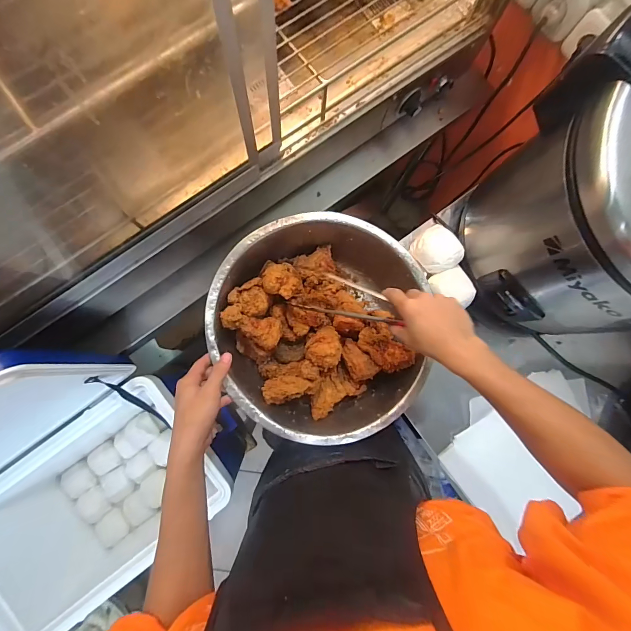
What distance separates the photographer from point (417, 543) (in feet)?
0.922

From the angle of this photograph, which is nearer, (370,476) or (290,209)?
(370,476)

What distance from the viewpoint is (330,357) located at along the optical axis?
576mm

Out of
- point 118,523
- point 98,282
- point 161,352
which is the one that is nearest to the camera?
point 98,282

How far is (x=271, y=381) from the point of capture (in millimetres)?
610

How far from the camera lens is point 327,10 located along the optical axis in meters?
0.583

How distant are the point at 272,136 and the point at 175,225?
20.5 centimetres

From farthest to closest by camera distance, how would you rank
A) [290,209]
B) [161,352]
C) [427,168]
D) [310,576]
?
1. [161,352]
2. [427,168]
3. [290,209]
4. [310,576]

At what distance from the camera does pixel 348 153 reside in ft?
2.424

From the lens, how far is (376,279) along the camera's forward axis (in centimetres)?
108.2

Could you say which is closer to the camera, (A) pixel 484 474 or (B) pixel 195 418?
(B) pixel 195 418

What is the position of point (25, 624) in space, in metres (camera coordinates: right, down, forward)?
(-0.548, 0.583, 0.649)

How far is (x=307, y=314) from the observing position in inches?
25.81

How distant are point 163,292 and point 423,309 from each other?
0.527 m

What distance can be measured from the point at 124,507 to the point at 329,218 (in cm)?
92.1

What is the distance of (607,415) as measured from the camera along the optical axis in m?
0.714

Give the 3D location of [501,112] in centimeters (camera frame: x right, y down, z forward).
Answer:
(43.2, -47.3, 80.2)

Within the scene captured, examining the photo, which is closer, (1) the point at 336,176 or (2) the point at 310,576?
(2) the point at 310,576

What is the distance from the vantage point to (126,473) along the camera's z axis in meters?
0.929

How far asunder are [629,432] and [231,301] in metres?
0.807

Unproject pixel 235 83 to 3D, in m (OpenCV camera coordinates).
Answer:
(-0.084, -0.245, 0.363)

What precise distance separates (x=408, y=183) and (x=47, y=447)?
1.240 m

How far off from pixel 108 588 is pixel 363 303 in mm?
747
